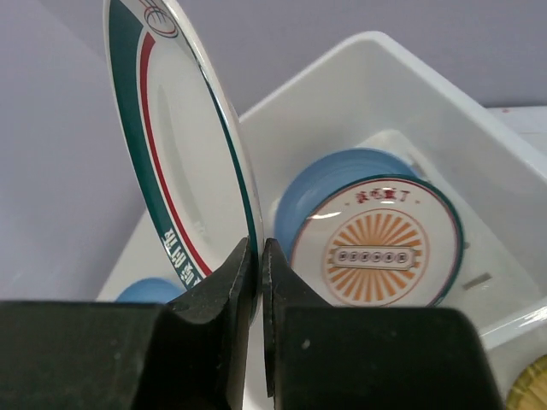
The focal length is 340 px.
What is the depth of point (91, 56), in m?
0.682
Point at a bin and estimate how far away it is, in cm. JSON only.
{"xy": [410, 94], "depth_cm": 35.7}
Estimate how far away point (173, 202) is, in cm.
26.3
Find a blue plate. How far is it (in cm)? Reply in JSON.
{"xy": [329, 188], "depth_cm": 45.3}
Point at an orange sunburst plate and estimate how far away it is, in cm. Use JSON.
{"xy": [376, 247], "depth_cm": 38.4}
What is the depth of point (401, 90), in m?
0.377
